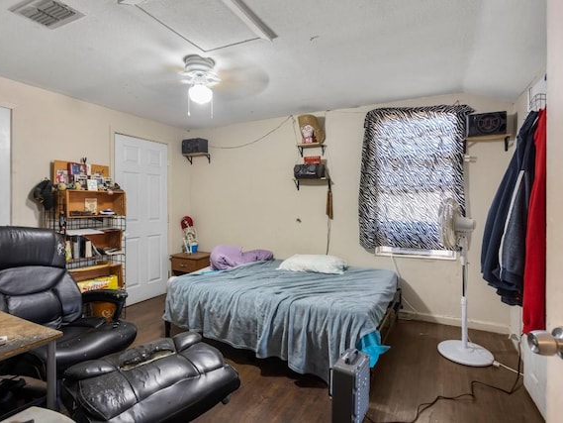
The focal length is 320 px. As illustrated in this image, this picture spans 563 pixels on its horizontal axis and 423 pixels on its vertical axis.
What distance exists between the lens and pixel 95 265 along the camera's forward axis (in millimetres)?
3414

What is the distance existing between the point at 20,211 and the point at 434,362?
3.84 m

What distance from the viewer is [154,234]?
4.27 m

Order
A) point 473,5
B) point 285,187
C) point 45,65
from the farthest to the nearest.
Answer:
point 285,187 > point 45,65 > point 473,5

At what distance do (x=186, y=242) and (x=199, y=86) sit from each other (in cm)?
257

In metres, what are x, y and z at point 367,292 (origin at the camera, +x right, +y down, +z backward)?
(0.67, 0.63, -2.42)

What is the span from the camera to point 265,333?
2285mm

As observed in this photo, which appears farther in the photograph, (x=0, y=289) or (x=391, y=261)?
(x=391, y=261)

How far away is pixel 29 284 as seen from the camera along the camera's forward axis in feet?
7.13

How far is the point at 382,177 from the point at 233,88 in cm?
179

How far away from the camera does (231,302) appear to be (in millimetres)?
2500

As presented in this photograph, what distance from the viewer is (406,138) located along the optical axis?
327 cm

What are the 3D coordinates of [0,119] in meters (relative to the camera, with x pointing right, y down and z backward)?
(-2.46, -0.81, -2.88)

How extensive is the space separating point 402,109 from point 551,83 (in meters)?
2.76

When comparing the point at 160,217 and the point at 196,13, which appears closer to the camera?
the point at 196,13

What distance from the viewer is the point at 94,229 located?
3.48m

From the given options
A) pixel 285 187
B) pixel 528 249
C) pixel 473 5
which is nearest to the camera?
pixel 528 249

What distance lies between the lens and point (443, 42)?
2.10 meters

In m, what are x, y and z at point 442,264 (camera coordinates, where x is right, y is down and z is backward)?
(1.66, 0.55, -3.18)

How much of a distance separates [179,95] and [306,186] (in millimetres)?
1723

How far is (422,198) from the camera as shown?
3206 millimetres

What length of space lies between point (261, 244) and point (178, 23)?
278 cm

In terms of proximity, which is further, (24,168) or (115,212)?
(115,212)
